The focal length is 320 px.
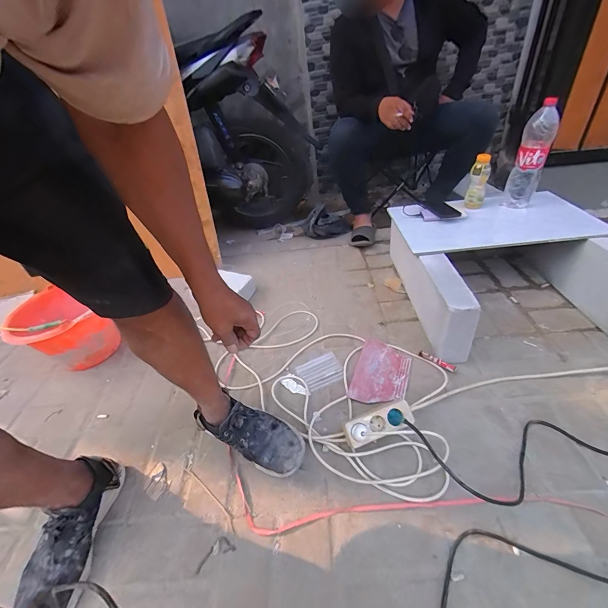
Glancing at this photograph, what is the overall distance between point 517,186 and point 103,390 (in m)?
1.46

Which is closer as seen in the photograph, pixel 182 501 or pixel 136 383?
pixel 182 501

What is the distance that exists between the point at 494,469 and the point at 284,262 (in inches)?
40.41

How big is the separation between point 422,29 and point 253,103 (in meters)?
0.67

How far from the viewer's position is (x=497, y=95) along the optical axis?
5.169ft

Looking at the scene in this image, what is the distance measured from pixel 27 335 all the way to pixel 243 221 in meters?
1.12

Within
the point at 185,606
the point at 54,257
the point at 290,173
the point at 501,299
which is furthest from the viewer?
the point at 290,173

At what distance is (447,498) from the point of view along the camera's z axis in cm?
63.0

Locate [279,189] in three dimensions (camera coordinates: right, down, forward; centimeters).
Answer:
(-12.8, -59.7, 167.6)

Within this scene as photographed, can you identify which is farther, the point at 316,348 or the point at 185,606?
the point at 316,348

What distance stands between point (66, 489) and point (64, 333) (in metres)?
0.44

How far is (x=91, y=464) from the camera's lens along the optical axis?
0.66 metres

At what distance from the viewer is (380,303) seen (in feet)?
3.66

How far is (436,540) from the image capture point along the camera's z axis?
582 mm

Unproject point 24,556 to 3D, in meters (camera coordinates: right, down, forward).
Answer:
(-0.573, 0.516, 0.660)

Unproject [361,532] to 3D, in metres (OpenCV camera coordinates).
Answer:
(0.108, 0.431, 0.607)

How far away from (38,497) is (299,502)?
1.526ft

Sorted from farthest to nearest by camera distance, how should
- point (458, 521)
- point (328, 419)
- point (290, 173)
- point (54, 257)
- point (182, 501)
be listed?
1. point (290, 173)
2. point (328, 419)
3. point (182, 501)
4. point (458, 521)
5. point (54, 257)

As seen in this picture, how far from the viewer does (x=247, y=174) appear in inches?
56.00

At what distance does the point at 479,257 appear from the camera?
1268mm

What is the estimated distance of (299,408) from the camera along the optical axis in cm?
82.6

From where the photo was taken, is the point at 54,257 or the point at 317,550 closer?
the point at 54,257

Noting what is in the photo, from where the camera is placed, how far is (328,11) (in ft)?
4.51
